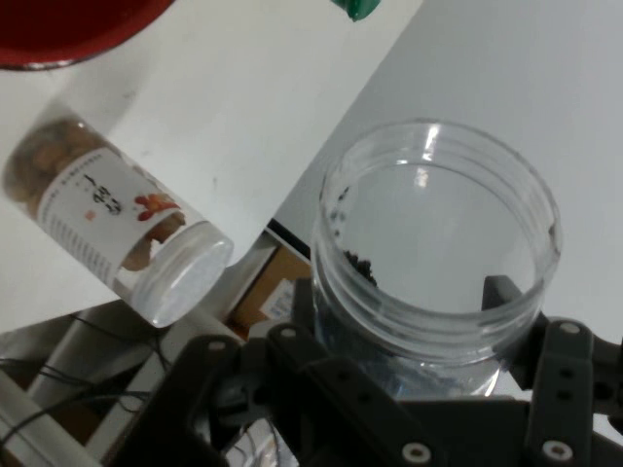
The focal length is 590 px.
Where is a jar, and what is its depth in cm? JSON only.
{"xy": [148, 245], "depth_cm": 31.0}
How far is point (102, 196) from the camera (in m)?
0.317
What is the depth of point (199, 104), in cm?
46.3
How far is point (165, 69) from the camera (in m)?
0.396
